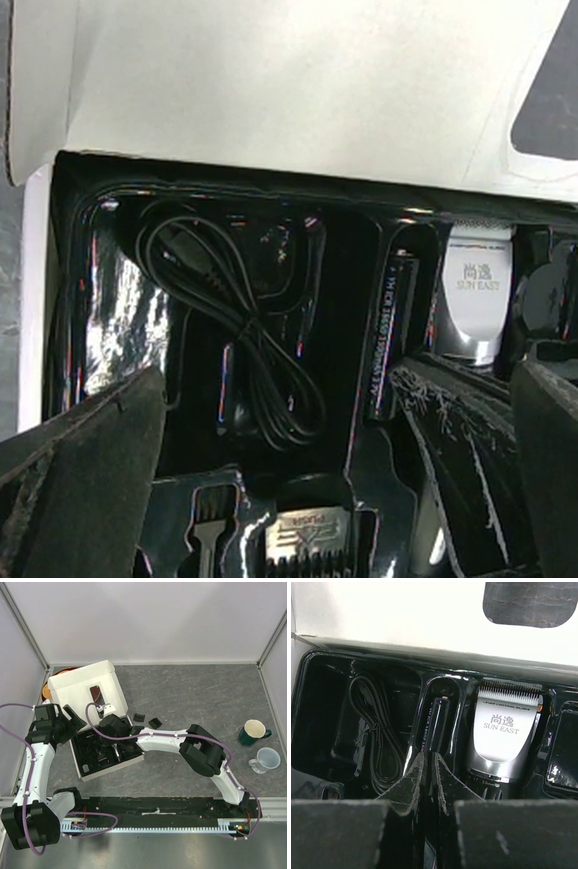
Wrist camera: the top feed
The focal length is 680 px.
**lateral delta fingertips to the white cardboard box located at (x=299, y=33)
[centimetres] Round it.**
left: 1 cm

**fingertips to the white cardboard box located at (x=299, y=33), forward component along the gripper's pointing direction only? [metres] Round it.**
0.09 m

